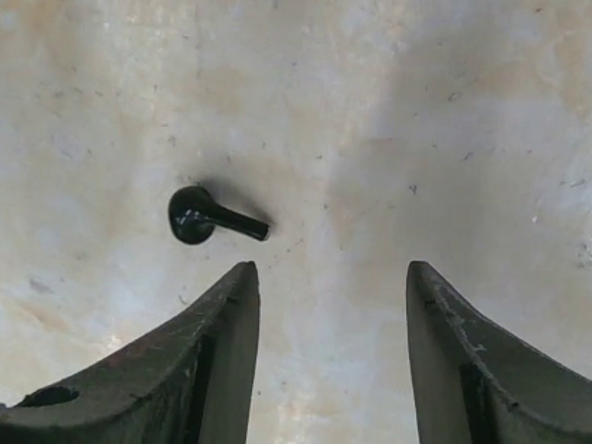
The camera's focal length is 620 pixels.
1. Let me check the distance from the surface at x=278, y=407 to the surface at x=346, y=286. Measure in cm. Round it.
6
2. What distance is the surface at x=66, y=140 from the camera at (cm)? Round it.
21
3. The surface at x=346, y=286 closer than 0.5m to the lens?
yes
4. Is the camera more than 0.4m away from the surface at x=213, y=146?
no
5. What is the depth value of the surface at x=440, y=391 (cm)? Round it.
10
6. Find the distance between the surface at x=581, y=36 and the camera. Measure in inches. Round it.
6
